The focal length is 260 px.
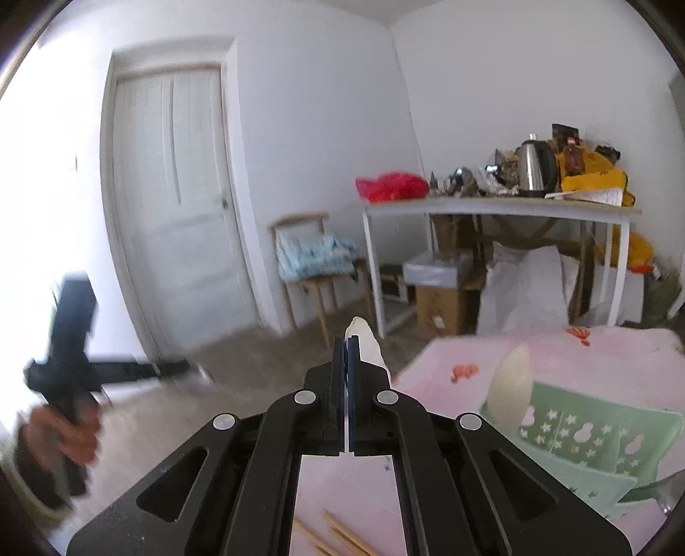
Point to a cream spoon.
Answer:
[514, 385]

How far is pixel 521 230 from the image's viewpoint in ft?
4.861

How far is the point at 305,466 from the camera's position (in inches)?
9.88

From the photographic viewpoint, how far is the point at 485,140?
1.643 m

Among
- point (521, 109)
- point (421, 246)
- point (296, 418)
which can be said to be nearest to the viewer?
point (296, 418)

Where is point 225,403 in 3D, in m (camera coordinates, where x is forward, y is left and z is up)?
(1.007, 0.566, -0.560)

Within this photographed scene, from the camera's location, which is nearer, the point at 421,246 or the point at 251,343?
the point at 251,343

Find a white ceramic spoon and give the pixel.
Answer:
(366, 342)

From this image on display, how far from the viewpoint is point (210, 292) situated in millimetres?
1532

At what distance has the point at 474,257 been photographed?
4.617ft

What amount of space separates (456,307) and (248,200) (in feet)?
4.137

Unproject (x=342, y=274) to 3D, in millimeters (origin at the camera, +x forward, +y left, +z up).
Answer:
(1352, 39, 34)

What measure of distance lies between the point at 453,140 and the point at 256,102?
5.134 ft

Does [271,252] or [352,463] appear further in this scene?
[271,252]

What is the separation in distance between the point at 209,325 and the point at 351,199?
1.306 m

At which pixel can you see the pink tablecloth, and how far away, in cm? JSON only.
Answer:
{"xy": [450, 368], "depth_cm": 39.0}

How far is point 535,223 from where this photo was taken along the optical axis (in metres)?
1.395

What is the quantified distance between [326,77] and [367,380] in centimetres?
209.0

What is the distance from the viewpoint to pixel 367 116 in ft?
5.859

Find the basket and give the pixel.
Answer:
(600, 436)

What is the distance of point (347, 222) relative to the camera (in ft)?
5.928
